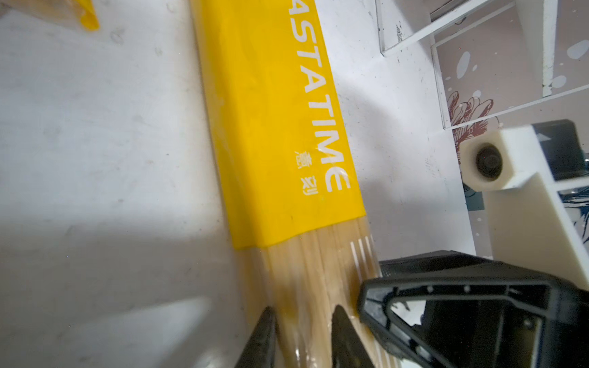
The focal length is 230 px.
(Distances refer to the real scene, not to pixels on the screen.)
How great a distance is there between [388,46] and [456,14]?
0.093m

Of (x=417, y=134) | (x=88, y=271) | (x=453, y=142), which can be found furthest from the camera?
(x=453, y=142)

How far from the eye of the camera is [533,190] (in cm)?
11.3

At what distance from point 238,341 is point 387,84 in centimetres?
30.8

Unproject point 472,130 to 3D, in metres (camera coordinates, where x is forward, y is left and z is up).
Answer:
(0.580, -0.466, 0.131)

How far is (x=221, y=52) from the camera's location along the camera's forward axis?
0.102 m

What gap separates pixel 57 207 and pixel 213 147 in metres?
0.058

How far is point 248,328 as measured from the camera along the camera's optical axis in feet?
0.366

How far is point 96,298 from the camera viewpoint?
0.078 metres

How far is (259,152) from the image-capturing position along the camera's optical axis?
10.3 centimetres

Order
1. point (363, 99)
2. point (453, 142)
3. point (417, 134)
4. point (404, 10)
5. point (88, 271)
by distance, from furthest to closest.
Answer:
point (453, 142), point (404, 10), point (417, 134), point (363, 99), point (88, 271)

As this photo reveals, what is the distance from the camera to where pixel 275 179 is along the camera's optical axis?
105 mm

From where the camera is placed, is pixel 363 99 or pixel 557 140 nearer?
pixel 557 140

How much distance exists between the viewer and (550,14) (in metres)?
0.244

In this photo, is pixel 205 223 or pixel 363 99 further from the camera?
pixel 363 99

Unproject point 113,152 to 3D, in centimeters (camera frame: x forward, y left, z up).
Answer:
(8.6, 6.6, 1.1)

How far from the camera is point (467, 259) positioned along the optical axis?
0.458 ft

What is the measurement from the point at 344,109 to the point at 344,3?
126 millimetres

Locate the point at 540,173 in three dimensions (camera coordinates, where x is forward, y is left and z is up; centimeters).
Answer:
(11.1, -12.4, 0.5)

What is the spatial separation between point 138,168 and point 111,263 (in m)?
0.033

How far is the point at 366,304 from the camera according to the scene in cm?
10.7

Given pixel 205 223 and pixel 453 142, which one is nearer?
pixel 205 223

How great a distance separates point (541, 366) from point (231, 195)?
14.4 cm
